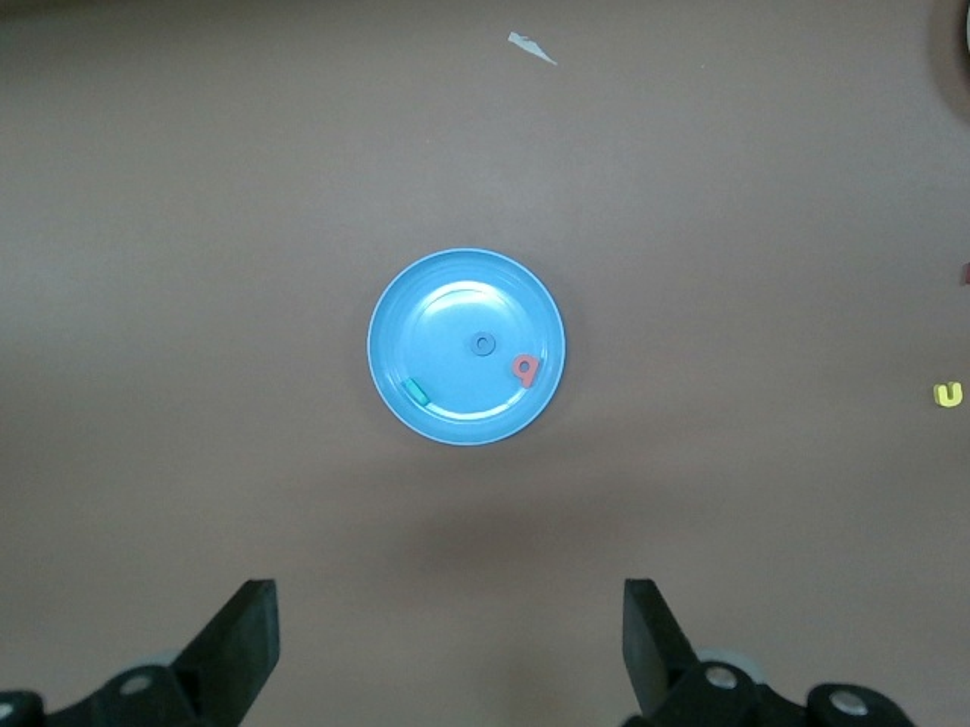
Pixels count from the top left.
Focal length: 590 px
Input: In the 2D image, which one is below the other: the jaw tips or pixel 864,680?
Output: pixel 864,680
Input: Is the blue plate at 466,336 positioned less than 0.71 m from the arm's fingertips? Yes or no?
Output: yes
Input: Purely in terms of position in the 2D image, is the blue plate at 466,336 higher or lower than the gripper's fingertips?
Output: higher
